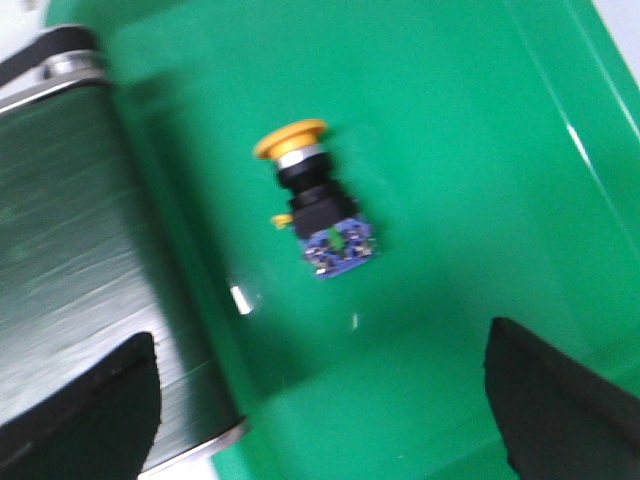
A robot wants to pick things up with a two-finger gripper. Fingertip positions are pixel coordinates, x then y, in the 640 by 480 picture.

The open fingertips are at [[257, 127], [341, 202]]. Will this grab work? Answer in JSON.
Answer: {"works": false, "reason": "finger_hits_object"}

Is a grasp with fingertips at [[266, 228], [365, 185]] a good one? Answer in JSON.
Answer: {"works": true}

